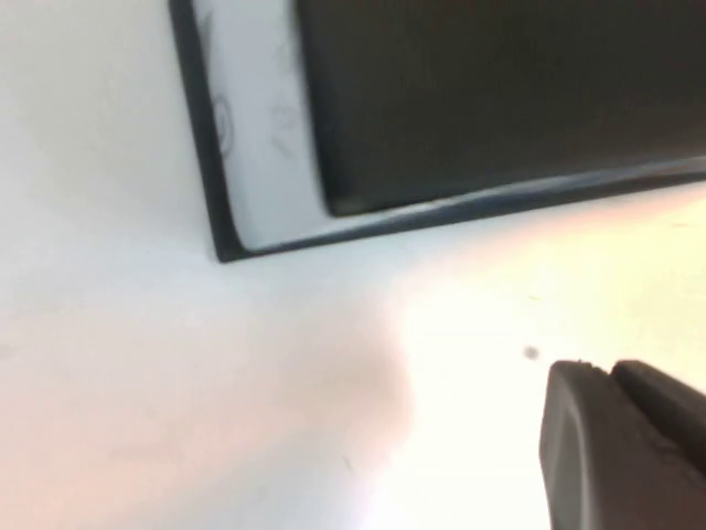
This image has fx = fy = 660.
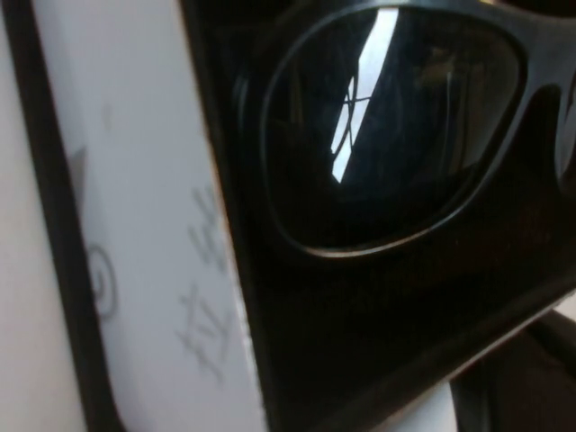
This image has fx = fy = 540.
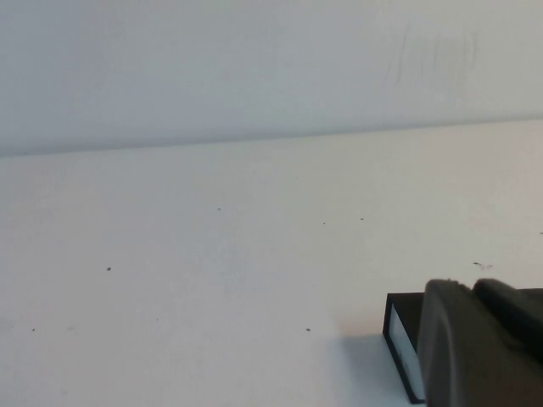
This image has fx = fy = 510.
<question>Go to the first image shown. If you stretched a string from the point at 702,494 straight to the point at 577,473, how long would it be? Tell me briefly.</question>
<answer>Straight line: 0.012 meters.</answer>
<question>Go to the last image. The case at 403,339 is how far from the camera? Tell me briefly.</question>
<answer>Around 0.329 meters.</answer>
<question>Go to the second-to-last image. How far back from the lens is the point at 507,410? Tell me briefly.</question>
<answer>0.067 meters or so.</answer>
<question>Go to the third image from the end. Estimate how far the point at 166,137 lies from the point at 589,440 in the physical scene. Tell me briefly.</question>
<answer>Close to 0.091 meters.</answer>
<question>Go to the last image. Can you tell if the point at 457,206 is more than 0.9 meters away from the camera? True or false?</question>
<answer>False</answer>
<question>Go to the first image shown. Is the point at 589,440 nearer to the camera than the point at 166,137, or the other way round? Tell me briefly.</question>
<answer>Closer: the point at 589,440</answer>
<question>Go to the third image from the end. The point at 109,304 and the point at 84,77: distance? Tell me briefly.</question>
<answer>The distance is about 0.041 meters.</answer>
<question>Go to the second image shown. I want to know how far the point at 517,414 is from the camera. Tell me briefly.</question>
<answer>Roughly 0.066 meters from the viewpoint.</answer>
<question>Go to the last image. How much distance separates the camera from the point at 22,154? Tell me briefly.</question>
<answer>Depth: 0.707 meters.</answer>
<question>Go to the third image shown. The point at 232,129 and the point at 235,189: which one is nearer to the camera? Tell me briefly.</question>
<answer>The point at 235,189 is in front.</answer>
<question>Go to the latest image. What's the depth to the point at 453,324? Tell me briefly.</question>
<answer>I'd say 0.088 meters.</answer>
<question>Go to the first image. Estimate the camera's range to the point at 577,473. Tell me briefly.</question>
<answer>0.075 meters, roughly.</answer>
